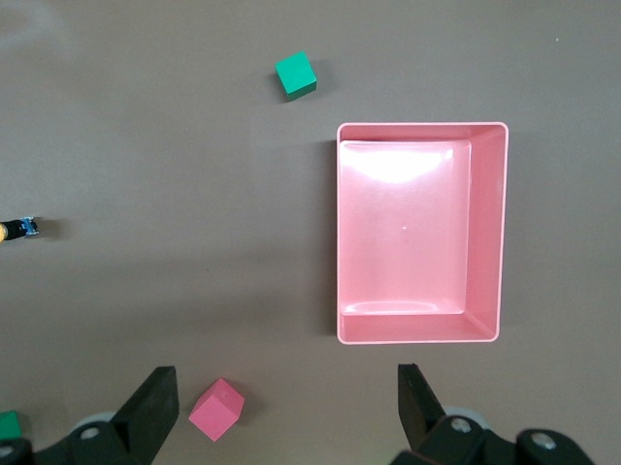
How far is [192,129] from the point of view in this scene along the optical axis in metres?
0.621

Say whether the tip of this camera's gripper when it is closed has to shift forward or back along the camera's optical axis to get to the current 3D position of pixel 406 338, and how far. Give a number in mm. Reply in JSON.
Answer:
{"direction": "forward", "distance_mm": 408}

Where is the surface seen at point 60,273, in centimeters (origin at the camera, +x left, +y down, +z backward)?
(44.1, 6.9, -65.0)

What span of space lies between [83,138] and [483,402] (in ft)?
2.755

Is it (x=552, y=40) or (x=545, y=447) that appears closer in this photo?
(x=545, y=447)

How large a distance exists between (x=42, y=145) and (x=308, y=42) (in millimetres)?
475

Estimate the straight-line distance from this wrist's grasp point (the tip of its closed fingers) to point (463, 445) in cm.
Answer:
8.4

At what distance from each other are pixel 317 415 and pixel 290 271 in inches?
10.72

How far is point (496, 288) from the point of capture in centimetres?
56.6

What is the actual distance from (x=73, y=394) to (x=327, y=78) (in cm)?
71.8

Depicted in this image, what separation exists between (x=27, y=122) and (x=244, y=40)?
0.386 metres

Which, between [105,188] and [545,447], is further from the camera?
[105,188]

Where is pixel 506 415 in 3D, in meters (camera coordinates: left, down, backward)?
(-0.356, 0.333, -0.682)

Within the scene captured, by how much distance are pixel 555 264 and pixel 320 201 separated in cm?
42.3

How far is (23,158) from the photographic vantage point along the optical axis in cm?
62.6

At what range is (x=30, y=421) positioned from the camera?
0.684 m

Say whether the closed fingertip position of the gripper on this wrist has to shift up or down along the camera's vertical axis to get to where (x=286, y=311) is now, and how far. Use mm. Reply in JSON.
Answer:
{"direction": "down", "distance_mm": 76}

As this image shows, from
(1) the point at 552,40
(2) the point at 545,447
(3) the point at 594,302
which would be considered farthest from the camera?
(3) the point at 594,302

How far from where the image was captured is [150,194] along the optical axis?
634mm

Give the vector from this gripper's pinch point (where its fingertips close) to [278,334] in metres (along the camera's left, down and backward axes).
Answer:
(0.049, 0.119, -0.500)

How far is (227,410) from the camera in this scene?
612 mm

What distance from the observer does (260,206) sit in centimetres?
63.6

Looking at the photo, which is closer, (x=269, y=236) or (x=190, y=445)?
(x=269, y=236)

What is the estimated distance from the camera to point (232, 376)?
67.3 cm

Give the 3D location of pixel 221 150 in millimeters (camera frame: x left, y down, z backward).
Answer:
(152, -139, -625)

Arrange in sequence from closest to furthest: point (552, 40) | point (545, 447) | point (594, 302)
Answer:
point (545, 447)
point (552, 40)
point (594, 302)

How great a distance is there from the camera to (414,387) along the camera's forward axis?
0.417 feet
